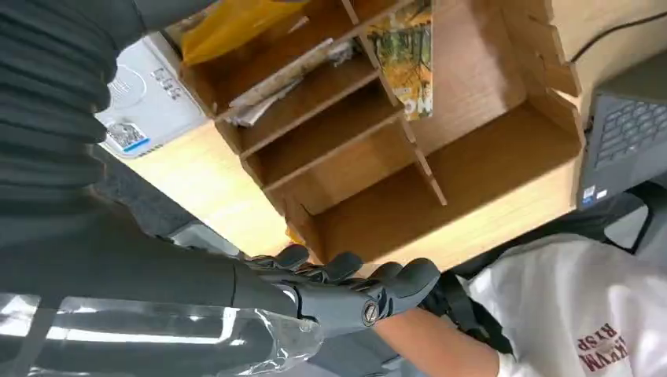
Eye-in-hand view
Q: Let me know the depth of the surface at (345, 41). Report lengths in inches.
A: Approximately 7.5 inches.
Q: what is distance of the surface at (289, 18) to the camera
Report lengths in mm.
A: Roughly 216 millimetres.
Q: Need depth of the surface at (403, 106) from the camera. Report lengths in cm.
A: Roughly 20.5 centimetres.
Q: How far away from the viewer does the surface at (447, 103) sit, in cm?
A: Maybe 25.7 centimetres.
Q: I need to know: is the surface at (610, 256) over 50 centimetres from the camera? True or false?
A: true
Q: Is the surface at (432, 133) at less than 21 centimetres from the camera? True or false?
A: false
